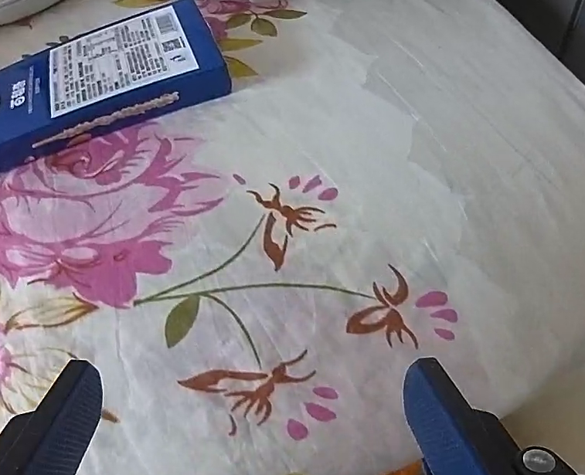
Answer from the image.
Prompt: Please report how much more distance separates the camera from the spot at (119,39) than from the spot at (559,307).
A: 52 mm B: 78 mm C: 170 mm D: 115 mm
Response: B

Prompt: How far back from the lens is the spot at (338,423)?
A: 364 mm B: 181 mm
Response: B

Prompt: What's the camera-distance offset of the spot at (98,205) beyond the spot at (400,360)?
A: 12 mm B: 6 mm C: 24 mm D: 49 mm
Response: D

Prompt: Tell me the distance from the viewpoint to the spot at (219,147).
A: 496 mm B: 258 mm
Response: B

